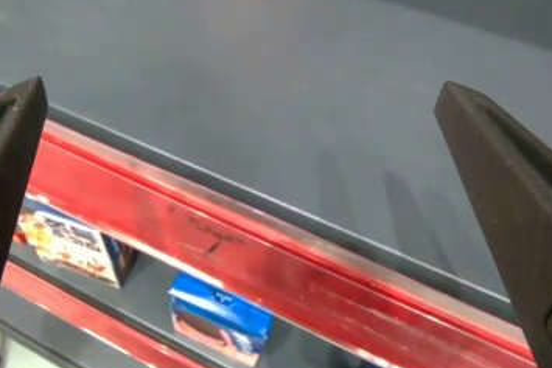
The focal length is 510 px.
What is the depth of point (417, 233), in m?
0.18
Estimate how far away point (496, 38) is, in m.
0.23
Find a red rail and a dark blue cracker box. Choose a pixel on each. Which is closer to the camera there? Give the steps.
Red rail: at (395, 322), depth: about 17.3 cm
Dark blue cracker box: at (216, 319), depth: about 41.5 cm
Compare the depths: 17.3 < 41.5
Closer to the camera: red rail
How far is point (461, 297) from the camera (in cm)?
16.8
